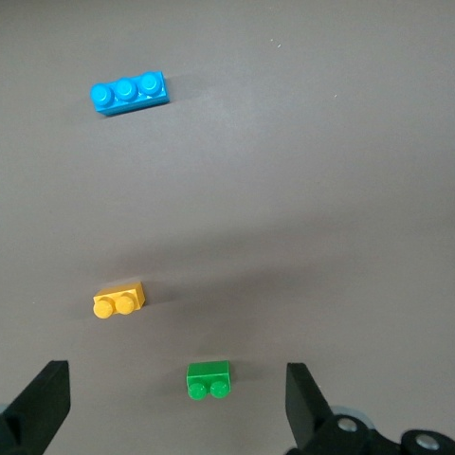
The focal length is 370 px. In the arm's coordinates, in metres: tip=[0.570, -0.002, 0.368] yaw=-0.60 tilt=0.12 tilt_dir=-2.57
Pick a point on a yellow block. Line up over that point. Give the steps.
Yellow block: pixel (120, 301)
Spot straight below the gripper: (207, 224)
Offset right in the picture: about -0.117 m
Offset up in the picture: about -0.096 m
Picture right, in the arm's axes = (cos(yaw), sin(yaw)) = (cos(-0.60), sin(-0.60)) = (0.825, -0.565)
Picture up, in the arm's axes = (-sin(yaw), cos(yaw)) = (0.565, 0.825)
Move = offset right * picture right + offset up * picture up = -0.117 * (0.825, -0.565) + (-0.096) * (0.565, 0.825) = (-0.151, -0.013) m
New position = tip + move = (0.570, -0.002) + (-0.151, -0.013) = (0.419, -0.015) m
Distance to move = sqrt((-0.151)^2 + (-0.013)^2) = 0.152 m
Already lined up (within 0.02 m)? 0.152 >= 0.02, so no
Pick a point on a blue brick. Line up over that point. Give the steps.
Blue brick: pixel (130, 93)
Spot straight below the gripper: (207, 224)
Offset right in the picture: about -0.092 m
Offset up in the picture: about 0.176 m
Picture right, in the arm's axes = (cos(yaw), sin(yaw)) = (cos(-0.60), sin(-0.60)) = (0.825, -0.565)
Picture up, in the arm's axes = (-sin(yaw), cos(yaw)) = (0.565, 0.825)
Move = offset right * picture right + offset up * picture up = -0.092 * (0.825, -0.565) + 0.176 * (0.565, 0.825) = (0.024, 0.197) m
New position = tip + move = (0.570, -0.002) + (0.024, 0.197) = (0.594, 0.195) m
Distance to move = sqrt(0.024^2 + 0.197^2) = 0.198 m
Already lined up (within 0.02 m)? 0.198 >= 0.02, so no
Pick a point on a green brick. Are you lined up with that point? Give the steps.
Green brick: pixel (209, 380)
Spot straight below the gripper: (207, 224)
Offset right in the picture: about 0.002 m
Offset up in the picture: about -0.223 m
Picture right, in the arm's axes = (cos(yaw), sin(yaw)) = (cos(-0.60), sin(-0.60)) = (0.825, -0.565)
Picture up, in the arm's axes = (-sin(yaw), cos(yaw)) = (0.565, 0.825)
Move = offset right * picture right + offset up * picture up = 0.002 * (0.825, -0.565) + (-0.223) * (0.565, 0.825) = (-0.124, -0.185) m
New position = tip + move = (0.570, -0.002) + (-0.124, -0.185) = (0.446, -0.187) m
Distance to move = sqrt((-0.124)^2 + (-0.185)^2) = 0.223 m
Lined up (within 0.02 m)? 0.223 >= 0.02, so no
